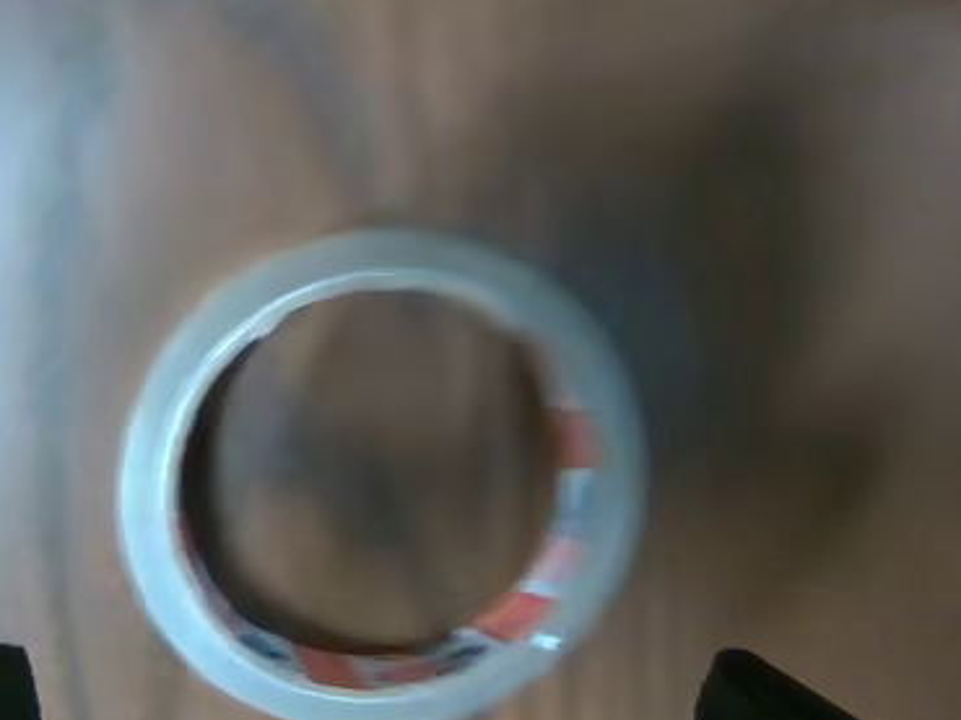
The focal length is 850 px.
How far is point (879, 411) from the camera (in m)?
0.17
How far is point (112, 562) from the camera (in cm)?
15.7
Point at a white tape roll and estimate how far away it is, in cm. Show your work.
Pixel: (424, 684)
Opposite edges: (120, 479), (645, 479)
Span in pixels = 645 - 120 = 525 px
Physical span ≈ 10.2 cm
Depth = focal length · physical span / span in pixels = 850 · 10.2 / 525 = 16.5 cm
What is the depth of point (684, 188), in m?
0.16
